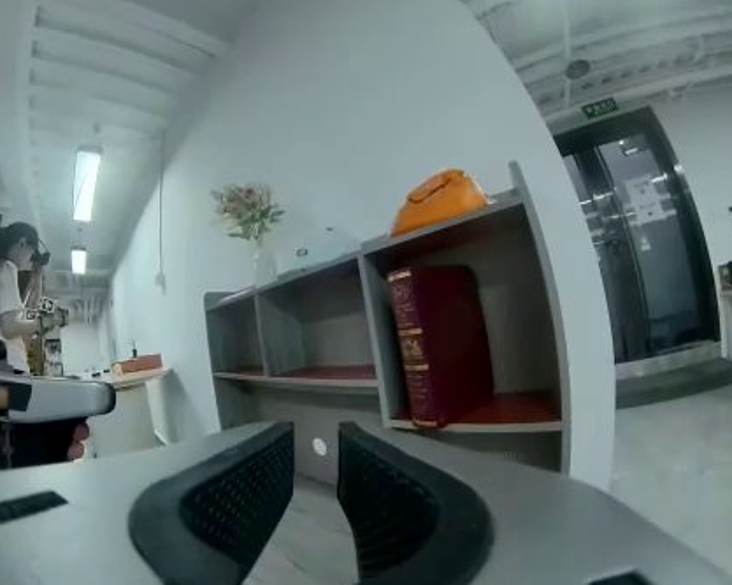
> Let me check the distance from point [167, 327] to the book at [443, 345]. Roughly is fine. Reply in plain English.
They're about 66 inches apart.
> Which is farther out, the book at [443, 345] or point [171, 164]? Reply in plain English.
I'd go with point [171, 164].
> What depth would a depth sensor at the camera report for point [167, 327]? Roughly is fine. Reply in plain English.
Approximately 54 inches.
